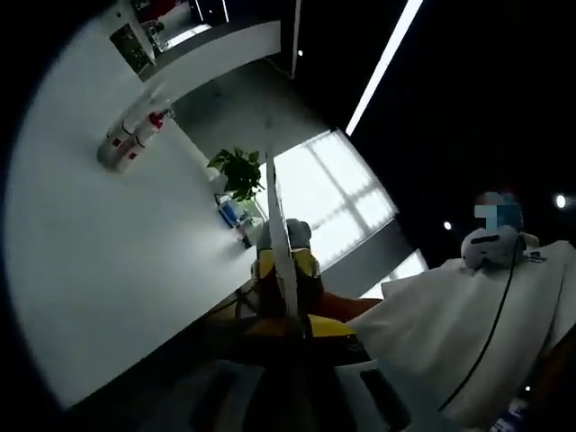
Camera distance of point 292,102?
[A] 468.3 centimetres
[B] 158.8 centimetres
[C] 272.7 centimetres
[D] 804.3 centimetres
C
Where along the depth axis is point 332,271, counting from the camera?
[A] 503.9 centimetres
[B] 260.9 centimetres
B
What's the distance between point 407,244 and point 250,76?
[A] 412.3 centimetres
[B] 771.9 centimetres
A
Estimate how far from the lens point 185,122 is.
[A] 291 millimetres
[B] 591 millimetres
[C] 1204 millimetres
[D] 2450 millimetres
D
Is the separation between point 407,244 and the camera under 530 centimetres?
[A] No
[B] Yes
B
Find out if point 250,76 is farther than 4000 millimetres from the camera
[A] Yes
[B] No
B
